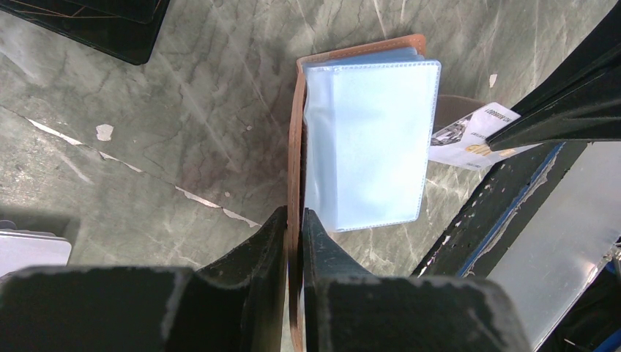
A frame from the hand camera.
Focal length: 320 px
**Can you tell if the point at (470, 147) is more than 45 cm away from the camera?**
no

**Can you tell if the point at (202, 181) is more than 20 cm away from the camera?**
no

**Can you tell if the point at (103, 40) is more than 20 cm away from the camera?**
no

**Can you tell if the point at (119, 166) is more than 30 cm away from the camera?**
no

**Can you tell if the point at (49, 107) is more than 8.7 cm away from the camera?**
yes

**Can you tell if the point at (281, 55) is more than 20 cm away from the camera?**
no

